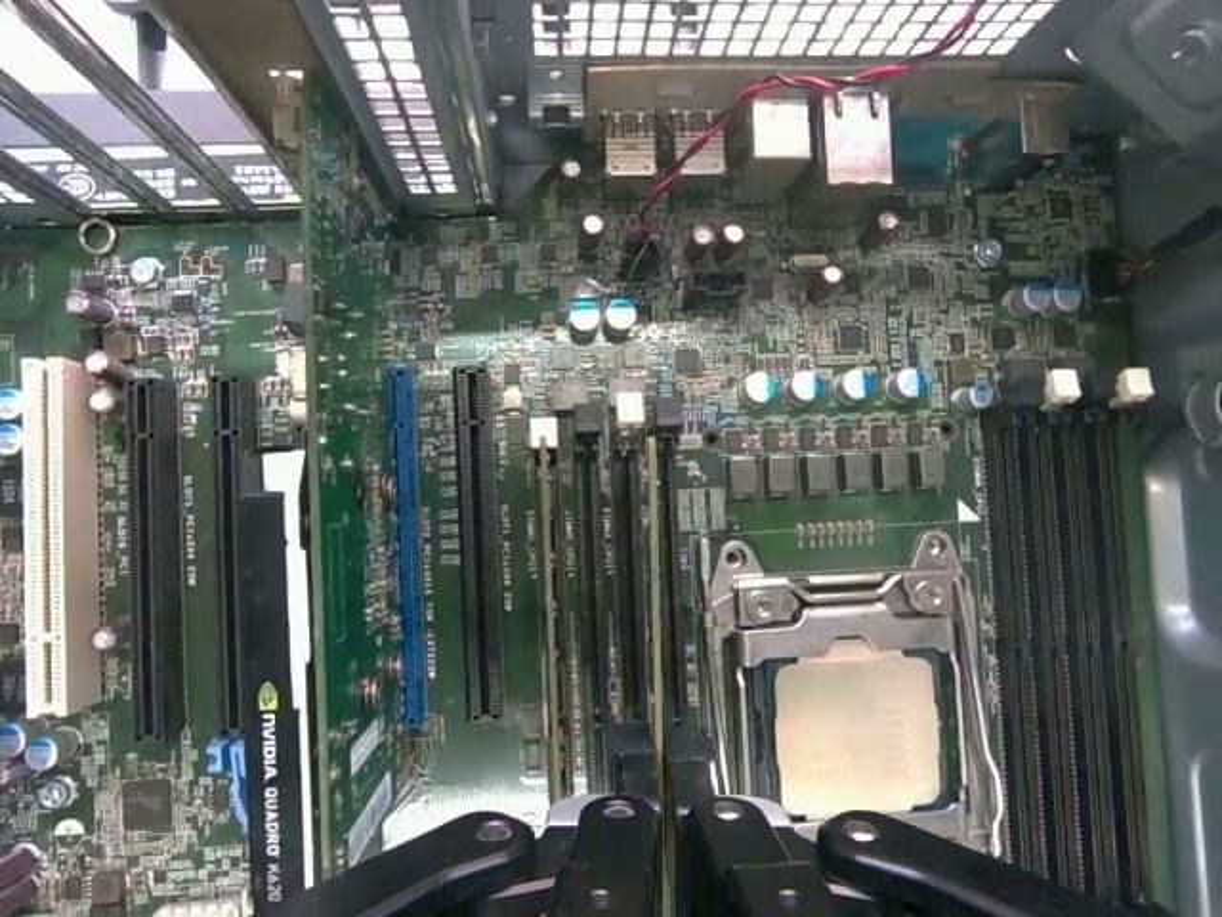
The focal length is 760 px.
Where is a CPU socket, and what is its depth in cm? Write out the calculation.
Position in the image: (860, 709)
Edge pixels: (709, 702), (984, 689)
Apparent size = √((984 - 709)² + (702 - 689)²) = 275 px
True size ≈ 7.4 cm
Depth = focal length · true size / apparent size = 760 · 7.4 / 275 = 20.5 cm
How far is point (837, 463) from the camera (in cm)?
20.4
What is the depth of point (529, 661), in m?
0.20
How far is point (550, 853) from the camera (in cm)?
10.7
